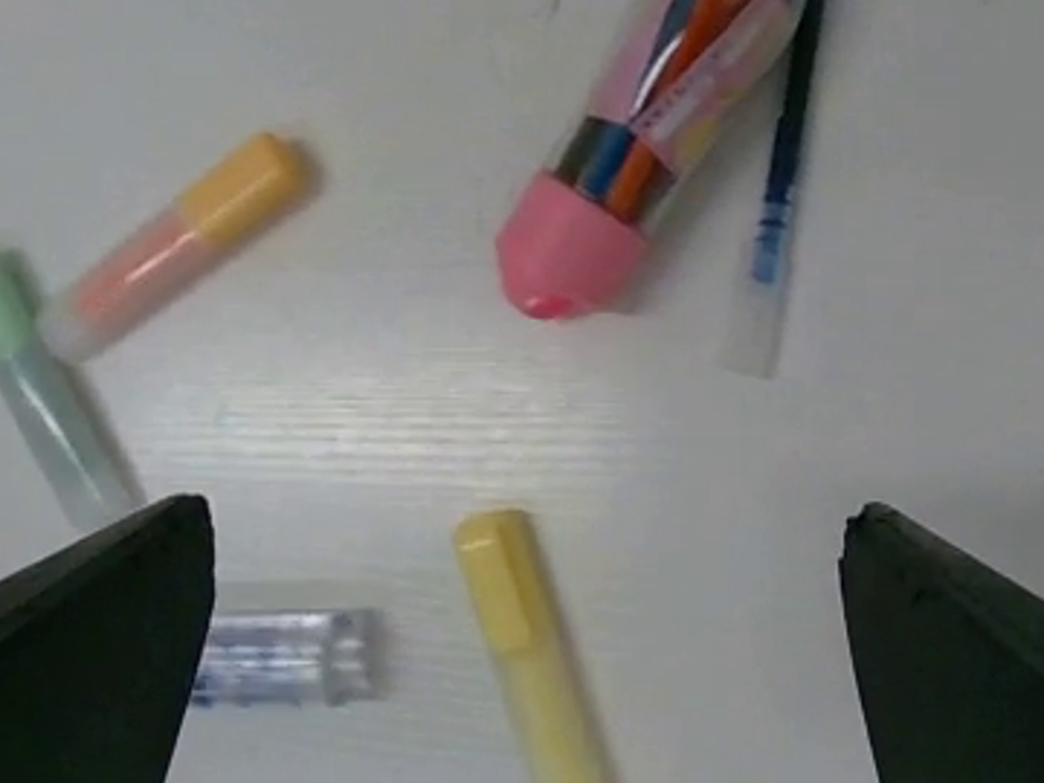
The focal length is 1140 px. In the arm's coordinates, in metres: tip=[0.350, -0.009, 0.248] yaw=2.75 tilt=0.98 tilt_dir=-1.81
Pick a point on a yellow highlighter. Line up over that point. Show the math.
Yellow highlighter: pixel (540, 688)
Going straight down, the gripper lands at: (714, 502)
Offset right in the picture ≈ -0.057 m
Offset up in the picture ≈ -0.060 m
Picture right, in the arm's axes = (cos(yaw), sin(yaw)) = (cos(2.75), sin(2.75)) = (-0.924, 0.382)
Picture up, in the arm's axes = (-sin(yaw), cos(yaw)) = (-0.382, -0.924)
Move = offset right × picture right + offset up × picture up = -0.057 × (-0.924, 0.382) + (-0.060) × (-0.382, -0.924) = (0.076, 0.034) m
Target = tip + move = (0.350, -0.009) + (0.076, 0.034) = (0.426, 0.025) m
Distance to move = √(0.076² + 0.034²) = 0.083 m
Already lined up (within 0.02 m)? 0.083 ≥ 0.02, so no
